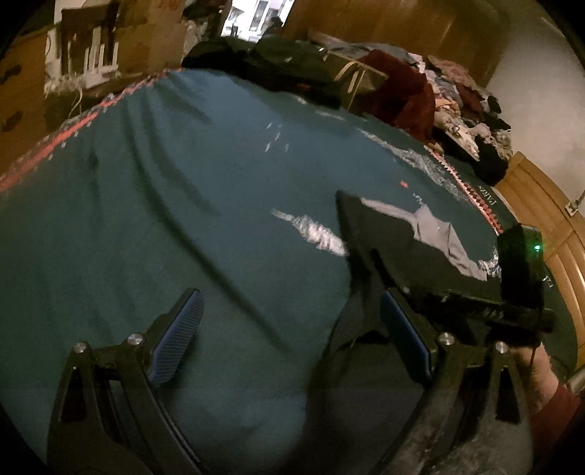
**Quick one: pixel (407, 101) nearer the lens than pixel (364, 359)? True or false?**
False.

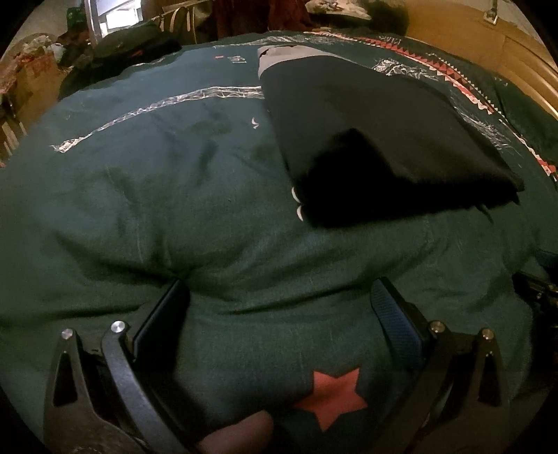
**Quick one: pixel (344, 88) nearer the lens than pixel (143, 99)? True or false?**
True.

